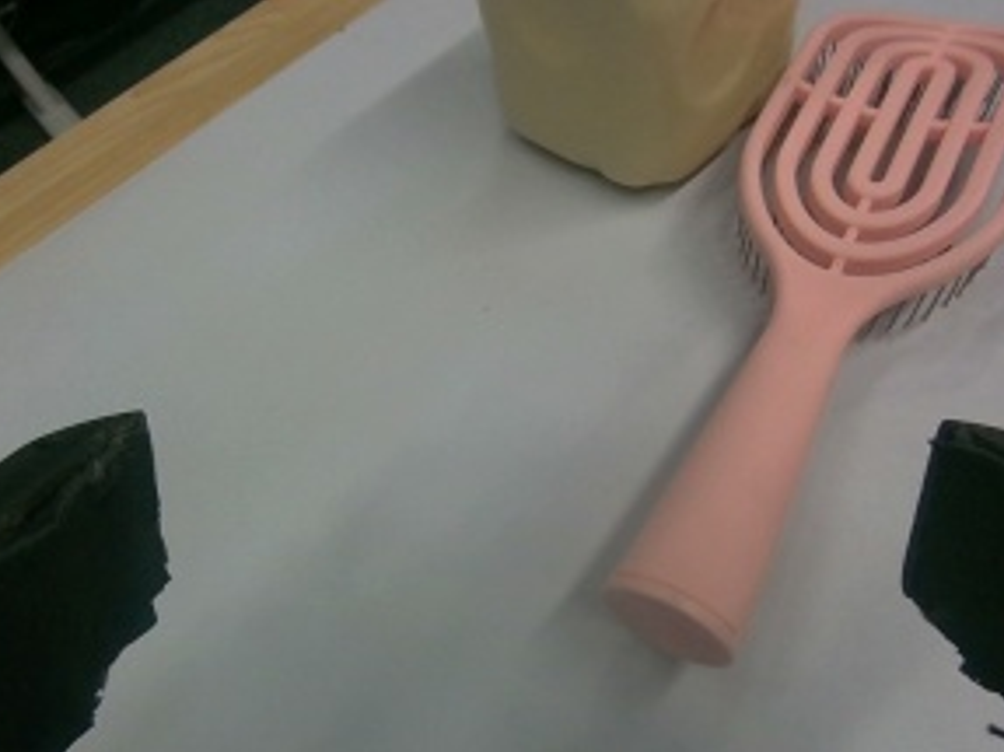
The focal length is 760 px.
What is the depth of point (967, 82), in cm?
21.6
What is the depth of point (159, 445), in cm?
24.7
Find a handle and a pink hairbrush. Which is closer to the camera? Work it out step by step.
Handle: pixel (687, 582), depth ≈ 15.5 cm
Pink hairbrush: pixel (900, 134), depth ≈ 21.6 cm
Compare the depths: 15.5 < 21.6
Closer: handle
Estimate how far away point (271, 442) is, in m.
0.24
